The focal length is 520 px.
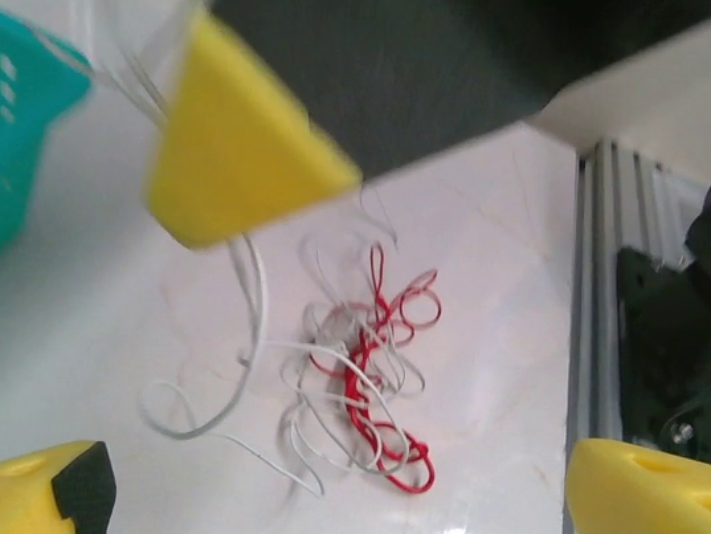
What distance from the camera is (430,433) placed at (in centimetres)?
30.0

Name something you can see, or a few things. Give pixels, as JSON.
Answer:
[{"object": "white cable", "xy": [261, 317]}]

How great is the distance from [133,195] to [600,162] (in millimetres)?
517

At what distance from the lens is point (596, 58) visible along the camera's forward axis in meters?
0.086

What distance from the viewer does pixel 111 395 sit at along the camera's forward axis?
0.252 m

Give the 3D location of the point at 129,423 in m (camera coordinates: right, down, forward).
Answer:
(-0.110, 0.076, 0.247)

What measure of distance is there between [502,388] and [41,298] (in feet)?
0.918

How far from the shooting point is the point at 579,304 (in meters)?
0.426

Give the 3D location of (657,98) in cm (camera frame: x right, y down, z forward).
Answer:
(34.1, -19.0, 60.2)

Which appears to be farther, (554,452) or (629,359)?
(629,359)

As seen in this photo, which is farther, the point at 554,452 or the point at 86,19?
the point at 86,19

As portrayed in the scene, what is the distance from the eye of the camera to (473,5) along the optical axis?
80mm

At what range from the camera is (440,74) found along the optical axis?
0.259ft

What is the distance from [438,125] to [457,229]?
35.8cm

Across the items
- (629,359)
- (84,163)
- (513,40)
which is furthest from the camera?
(629,359)

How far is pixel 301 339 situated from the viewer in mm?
312

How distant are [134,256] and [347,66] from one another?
0.269 m

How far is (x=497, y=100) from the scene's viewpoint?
81 mm
